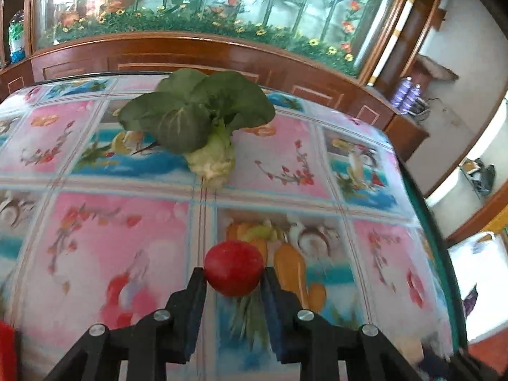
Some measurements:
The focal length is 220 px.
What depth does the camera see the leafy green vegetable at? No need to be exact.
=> Around 15 centimeters.
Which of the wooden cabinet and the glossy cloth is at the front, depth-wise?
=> The glossy cloth.
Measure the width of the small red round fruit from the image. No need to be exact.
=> Around 3 centimeters.
